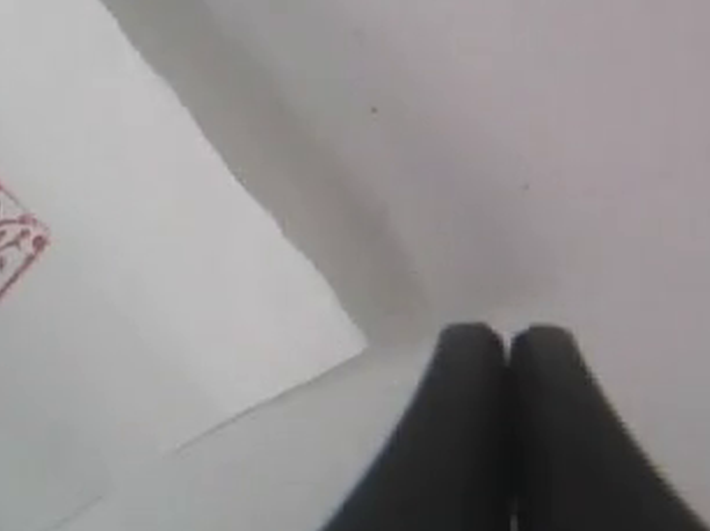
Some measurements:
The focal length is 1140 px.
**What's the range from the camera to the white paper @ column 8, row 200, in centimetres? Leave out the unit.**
23.1

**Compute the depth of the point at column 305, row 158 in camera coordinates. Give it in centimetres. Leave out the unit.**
21.8

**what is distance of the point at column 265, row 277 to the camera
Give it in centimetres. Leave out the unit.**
22.5

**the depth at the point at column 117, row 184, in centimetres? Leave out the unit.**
22.6

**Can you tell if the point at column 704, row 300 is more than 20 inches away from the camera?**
No.

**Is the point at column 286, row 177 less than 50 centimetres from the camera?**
Yes.

